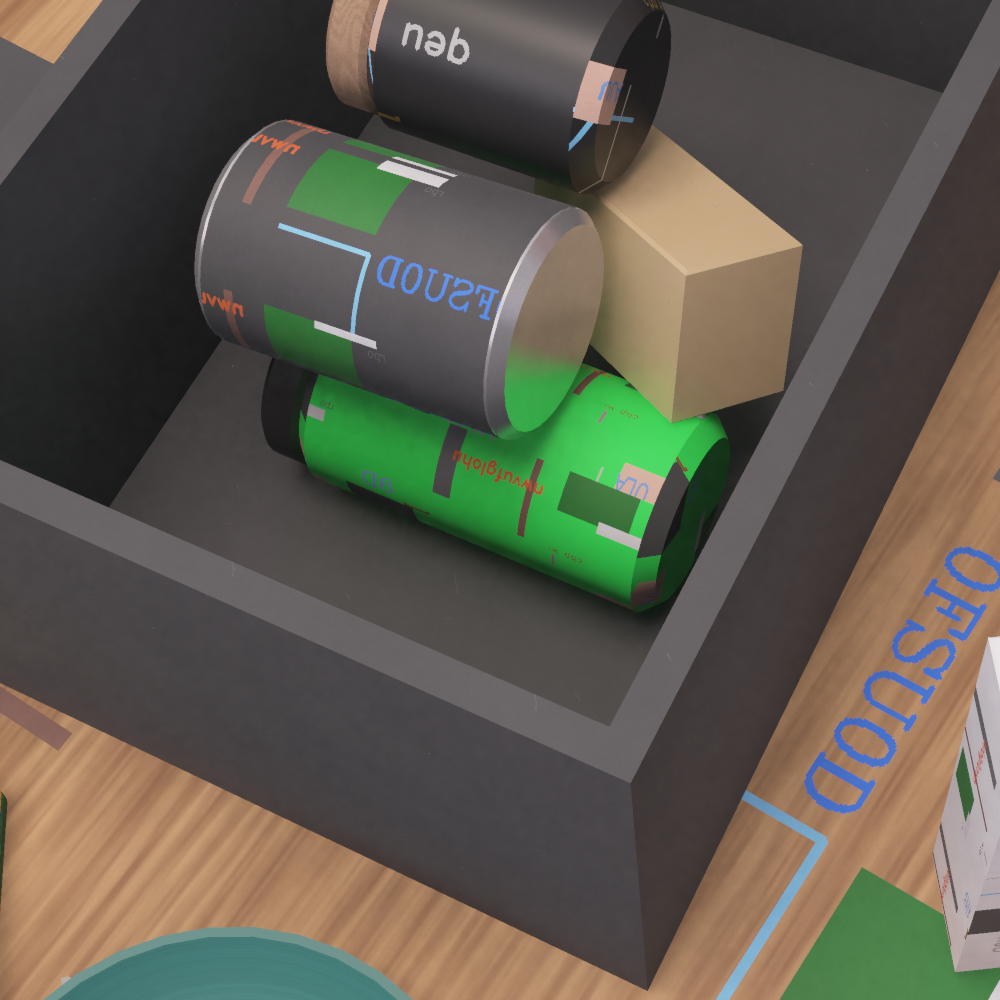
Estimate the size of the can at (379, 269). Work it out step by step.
True size ≈ 12.7 cm
Edge pixels: (204, 211), (589, 339)
Size in pixels = √((589 − 204)² + (339 − 211)²) = 406 px
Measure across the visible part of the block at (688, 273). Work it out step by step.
True size ≈ 9.3 cm
Edge pixels: (642, 147), (736, 404)
Size in pixels = √((736 − 642)² + (404 − 147)²) = 274 px
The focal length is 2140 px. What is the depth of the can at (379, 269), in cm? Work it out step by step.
Distance = focal length × true size / size in pixels = 2140 × 12.7 / 406 = 66.9 cm
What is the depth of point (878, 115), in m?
0.826
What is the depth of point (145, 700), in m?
0.668
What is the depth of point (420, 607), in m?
0.737
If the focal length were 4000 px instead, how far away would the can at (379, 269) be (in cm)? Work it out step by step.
Distance = focal length × true size / size in pixels = 4000 × 12.7 / 406 = 125.1 cm
